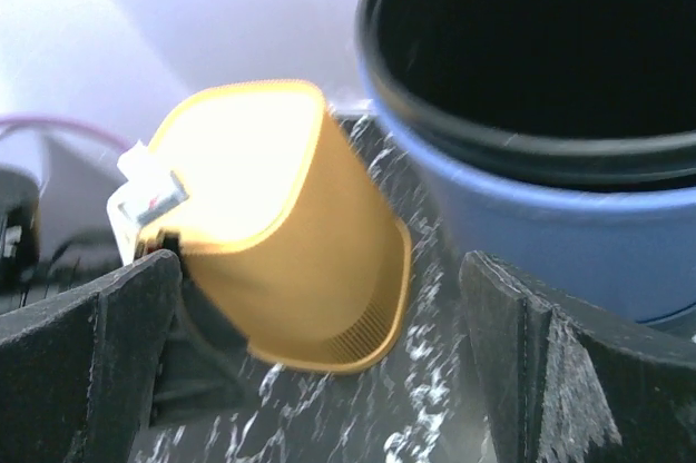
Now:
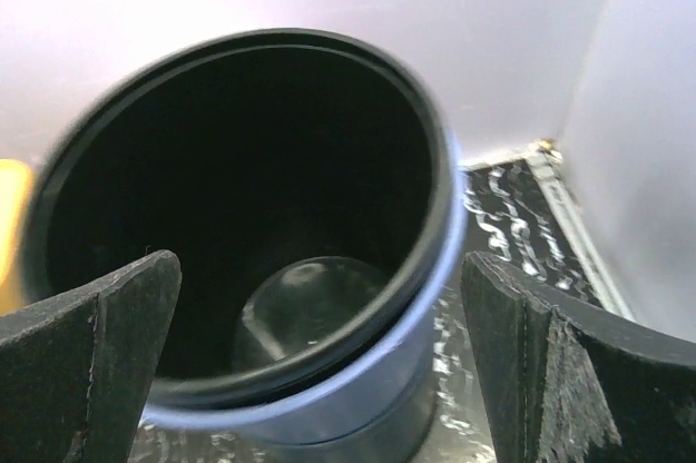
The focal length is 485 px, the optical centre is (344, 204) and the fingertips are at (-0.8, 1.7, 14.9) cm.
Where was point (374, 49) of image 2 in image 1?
out of view
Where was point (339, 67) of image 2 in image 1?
out of view
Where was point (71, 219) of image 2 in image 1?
[392, 23]
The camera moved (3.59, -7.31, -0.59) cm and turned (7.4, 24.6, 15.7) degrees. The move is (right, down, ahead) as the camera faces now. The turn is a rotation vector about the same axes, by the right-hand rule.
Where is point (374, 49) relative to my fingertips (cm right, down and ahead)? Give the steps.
Same point in image 1: out of view, so can't triangulate
Estimated depth ~ 29.2 cm
Right of the camera = (x - centre x) * depth / focal length = (374 - 344) * 29.2 / 485 = 1.8 cm
Down from the camera = (y - centre y) * depth / focal length = (49 - 204) * 29.2 / 485 = -9.3 cm
From the fingertips = (right, down, depth) - fingertips = (1.8, -9.3, 29.2) - (-0.8, 1.7, 14.9) = (2.6, -11.0, 14.3) cm
Between the fingers? no
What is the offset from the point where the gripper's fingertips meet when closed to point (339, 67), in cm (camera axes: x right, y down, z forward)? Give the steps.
Same point in image 1: out of view, so can't triangulate
Estimated depth ~ 30.7 cm
Right of the camera = (x - centre x) * depth / focal length = (339 - 344) * 30.7 / 485 = -0.3 cm
Down from the camera = (y - centre y) * depth / focal length = (67 - 204) * 30.7 / 485 = -8.7 cm
From the fingertips = (right, down, depth) - fingertips = (-0.3, -8.7, 30.7) - (-0.8, 1.7, 14.9) = (0.5, -10.4, 15.8) cm
Between the fingers? no
